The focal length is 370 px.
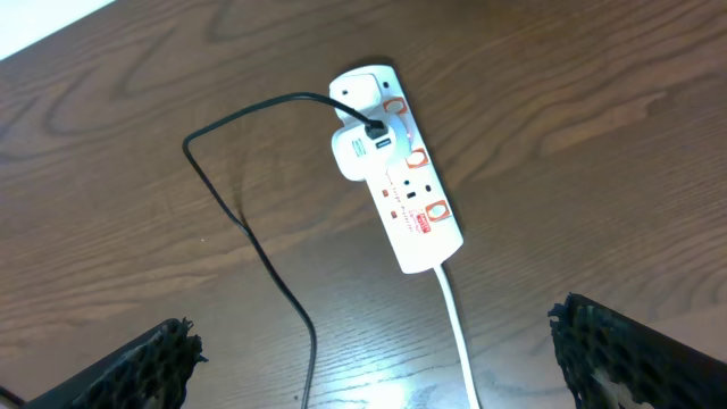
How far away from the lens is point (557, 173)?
0.351 meters

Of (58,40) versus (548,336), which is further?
(58,40)

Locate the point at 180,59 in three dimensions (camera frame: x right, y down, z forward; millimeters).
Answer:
(-207, -165, 421)

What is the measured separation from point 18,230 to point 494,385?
58.6cm

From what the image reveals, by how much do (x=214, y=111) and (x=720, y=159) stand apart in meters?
0.500

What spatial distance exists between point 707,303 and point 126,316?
0.598 metres

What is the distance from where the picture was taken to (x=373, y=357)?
0.381 metres

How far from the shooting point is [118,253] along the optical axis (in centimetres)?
43.2

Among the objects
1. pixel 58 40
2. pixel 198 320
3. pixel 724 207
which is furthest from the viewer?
pixel 58 40

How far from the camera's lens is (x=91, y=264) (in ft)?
1.439

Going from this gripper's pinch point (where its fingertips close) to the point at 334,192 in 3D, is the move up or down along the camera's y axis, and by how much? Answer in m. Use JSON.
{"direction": "up", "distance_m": 0.046}

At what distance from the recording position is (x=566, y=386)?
0.262 ft

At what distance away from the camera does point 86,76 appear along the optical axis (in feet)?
1.450

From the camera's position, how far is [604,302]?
13.55 inches

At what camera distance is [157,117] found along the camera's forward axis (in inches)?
16.75

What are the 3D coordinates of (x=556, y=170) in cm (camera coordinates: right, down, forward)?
(18.8, -3.1, 35.2)

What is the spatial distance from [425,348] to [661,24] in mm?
378

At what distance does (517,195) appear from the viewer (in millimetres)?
357

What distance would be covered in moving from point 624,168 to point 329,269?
11.83 inches

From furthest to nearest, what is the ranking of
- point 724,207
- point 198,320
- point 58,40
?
point 58,40 → point 198,320 → point 724,207

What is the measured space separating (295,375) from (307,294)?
0.291 ft

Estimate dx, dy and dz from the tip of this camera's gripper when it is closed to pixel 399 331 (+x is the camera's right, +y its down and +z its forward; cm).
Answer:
(4.0, 9.6, 28.2)

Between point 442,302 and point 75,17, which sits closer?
point 442,302

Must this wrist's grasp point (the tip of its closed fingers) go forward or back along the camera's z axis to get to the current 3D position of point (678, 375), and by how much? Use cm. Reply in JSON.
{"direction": "back", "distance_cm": 3.9}

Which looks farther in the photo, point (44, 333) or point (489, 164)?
point (44, 333)

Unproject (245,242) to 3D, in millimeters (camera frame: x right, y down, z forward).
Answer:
(-125, 44, 405)

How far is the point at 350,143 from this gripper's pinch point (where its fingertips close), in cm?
24.9
